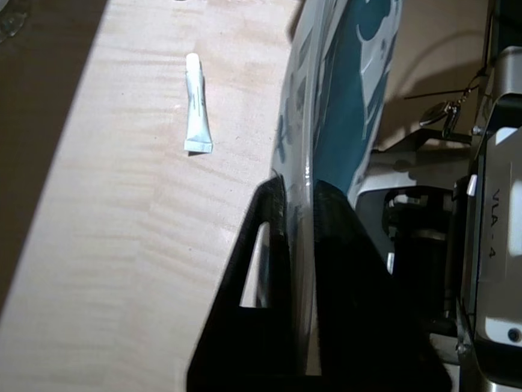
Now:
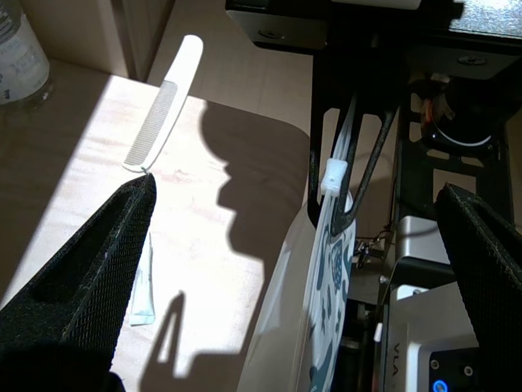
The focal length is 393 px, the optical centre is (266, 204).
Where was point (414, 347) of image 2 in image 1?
[519, 186]
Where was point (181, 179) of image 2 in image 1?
[230, 2]
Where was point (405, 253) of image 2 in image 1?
[506, 89]
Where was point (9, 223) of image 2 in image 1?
[58, 63]
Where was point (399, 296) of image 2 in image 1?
[498, 140]
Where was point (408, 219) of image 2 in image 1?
[510, 49]
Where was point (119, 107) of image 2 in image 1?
out of view
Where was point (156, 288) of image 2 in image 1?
[211, 117]
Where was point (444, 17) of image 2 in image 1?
out of view
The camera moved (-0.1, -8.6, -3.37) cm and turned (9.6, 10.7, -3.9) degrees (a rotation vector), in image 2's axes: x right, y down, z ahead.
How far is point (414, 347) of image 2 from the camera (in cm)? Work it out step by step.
Same point in image 1: (519, 186)
Lens distortion: small
Corrected for the turn = (519, 186) rotated by (-9.6, -10.7, 3.9) degrees = (426, 264)
Shift in y = 264 − 347 = -83 px
Pixels from centre = 264 − 204 = 60 px
Depth = (focal length × move down − pixels from centre × move ahead) ÷ shift = (393 × (-8.6) − 60 × (-3.37)) ÷ (-83) = (-3379.8 − (-202.2)) ÷ (-83) = -3177.6 ÷ (-83) = 38.3 cm
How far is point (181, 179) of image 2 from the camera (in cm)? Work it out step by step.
Same point in image 1: (230, 2)
Lens distortion: small
Corrected for the turn = (230, 2) rotated by (-9.6, -10.7, 3.9) degrees = (170, 70)
Shift in y = 70 − 179 = -109 px
Pixels from centre = 70 − 204 = -134 px
Depth = (focal length × move down − pixels from centre × move ahead) ÷ shift = (393 × (-8.6) − (-134) × (-3.37)) ÷ (-109) = (-3379.8 − 451.58) ÷ (-109) = -3831.38 ÷ (-109) = 35.2 cm
